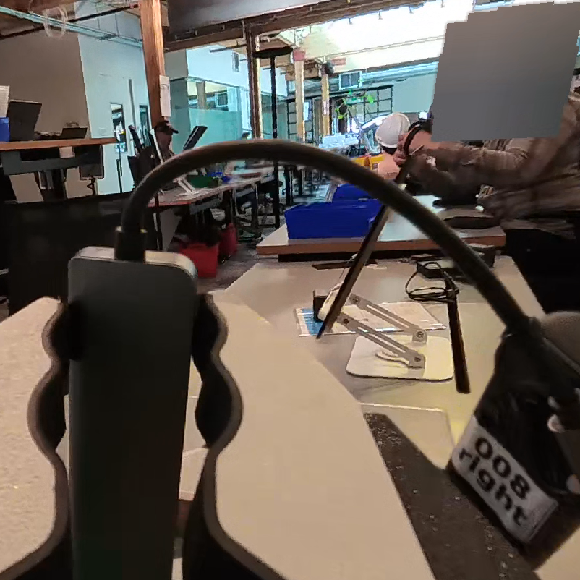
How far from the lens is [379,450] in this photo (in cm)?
9.1

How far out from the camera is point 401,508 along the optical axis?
0.081 meters

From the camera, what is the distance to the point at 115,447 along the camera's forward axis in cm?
13.1

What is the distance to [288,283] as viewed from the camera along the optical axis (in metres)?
1.782

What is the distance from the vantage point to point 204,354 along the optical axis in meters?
0.126

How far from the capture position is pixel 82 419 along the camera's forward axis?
128mm

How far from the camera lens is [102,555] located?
0.446ft
